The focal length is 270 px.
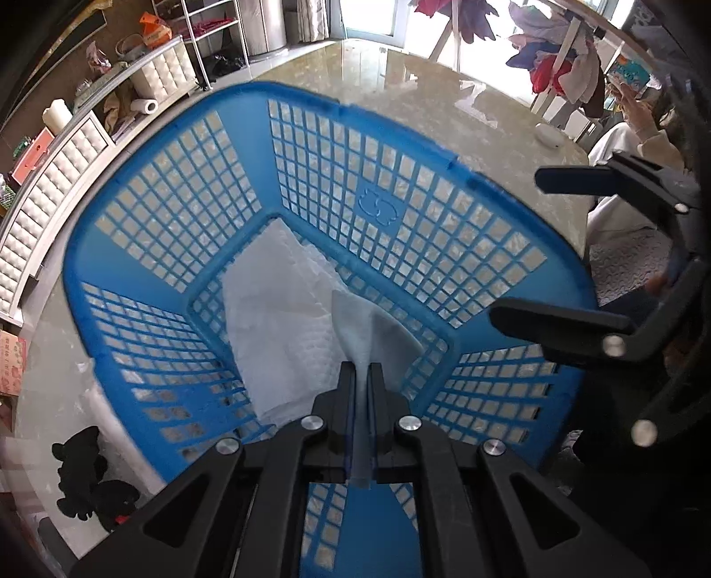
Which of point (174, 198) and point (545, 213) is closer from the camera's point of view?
point (174, 198)

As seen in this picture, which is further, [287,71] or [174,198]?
[287,71]

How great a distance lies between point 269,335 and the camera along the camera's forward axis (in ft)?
0.478

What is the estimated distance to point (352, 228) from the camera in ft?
0.663

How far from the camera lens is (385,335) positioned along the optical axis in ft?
0.412

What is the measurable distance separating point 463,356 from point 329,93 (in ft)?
1.284

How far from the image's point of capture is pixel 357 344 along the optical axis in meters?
0.114

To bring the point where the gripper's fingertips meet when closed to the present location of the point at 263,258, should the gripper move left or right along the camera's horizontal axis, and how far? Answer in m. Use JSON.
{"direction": "left", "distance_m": 0.058}

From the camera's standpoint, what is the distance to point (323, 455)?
0.067 metres

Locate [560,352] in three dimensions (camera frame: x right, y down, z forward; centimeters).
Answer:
(6.0, 1.6, 6.4)

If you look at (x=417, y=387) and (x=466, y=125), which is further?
(x=466, y=125)

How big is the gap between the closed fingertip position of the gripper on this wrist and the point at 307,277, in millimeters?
57

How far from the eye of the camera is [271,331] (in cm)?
14.6

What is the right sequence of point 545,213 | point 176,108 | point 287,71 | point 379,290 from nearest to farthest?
point 379,290
point 545,213
point 287,71
point 176,108

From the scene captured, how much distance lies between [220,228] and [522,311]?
0.715ft

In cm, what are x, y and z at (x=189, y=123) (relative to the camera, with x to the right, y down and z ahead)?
(-10.8, -11.1, 12.1)

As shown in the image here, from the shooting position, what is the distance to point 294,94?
12.7 cm

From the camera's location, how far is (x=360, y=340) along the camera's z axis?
11.5 cm

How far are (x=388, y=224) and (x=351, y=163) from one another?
1.92 inches

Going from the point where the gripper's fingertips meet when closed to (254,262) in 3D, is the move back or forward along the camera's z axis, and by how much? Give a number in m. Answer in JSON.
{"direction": "forward", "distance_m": 0.031}

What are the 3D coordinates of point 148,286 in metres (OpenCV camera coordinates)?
(-0.150, -0.009, 0.151)

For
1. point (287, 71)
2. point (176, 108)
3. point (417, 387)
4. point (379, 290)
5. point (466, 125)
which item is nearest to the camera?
point (417, 387)

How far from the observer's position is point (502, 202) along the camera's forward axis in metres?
0.107

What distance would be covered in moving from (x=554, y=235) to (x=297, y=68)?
502 mm

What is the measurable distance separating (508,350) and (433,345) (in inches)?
2.53

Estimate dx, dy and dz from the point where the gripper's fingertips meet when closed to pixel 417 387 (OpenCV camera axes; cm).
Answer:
(4.5, 3.4, 6.7)

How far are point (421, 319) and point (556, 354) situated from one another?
0.484 feet
